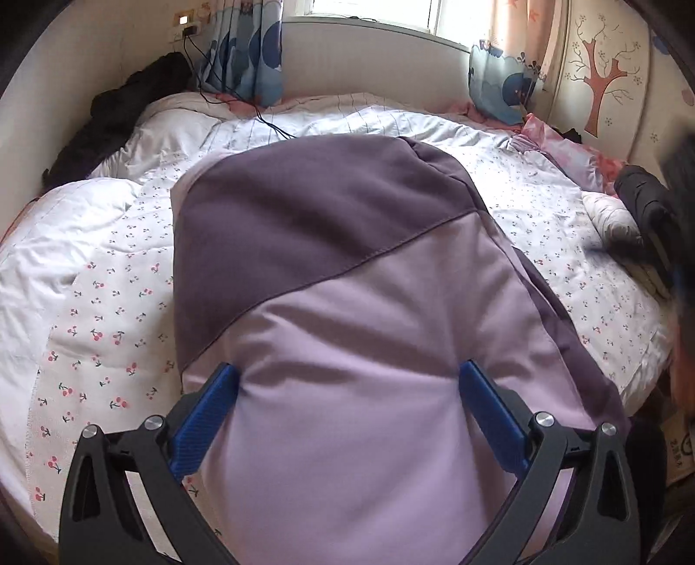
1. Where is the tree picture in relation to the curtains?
The tree picture is on the wall next to the right-hand curtain.
2. Are the camera and pixel x=552, y=227 separated by more than 100 cm? True or false?
False
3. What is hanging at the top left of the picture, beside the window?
A patterned blue curtain
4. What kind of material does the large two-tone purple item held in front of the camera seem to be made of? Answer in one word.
Fabric
5. Where along the depth axis is pixel x=446, y=206, counting from the camera, in centimeters? Number only.
15.2
6. Is pixel x=334, y=243 further back in the scene than pixel x=526, y=165? True or false?
False
7. The garment near x=330, y=270 — depth, in centimeters? Number only.
13.3
